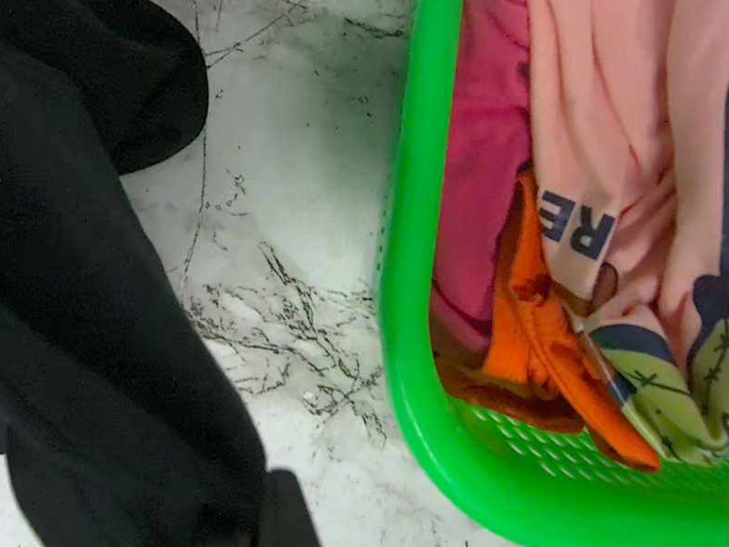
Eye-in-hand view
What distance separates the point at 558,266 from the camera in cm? 23.1 cm
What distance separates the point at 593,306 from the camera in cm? 22.6 cm
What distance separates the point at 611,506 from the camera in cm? 21.5 cm
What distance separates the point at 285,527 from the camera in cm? 8.5 cm
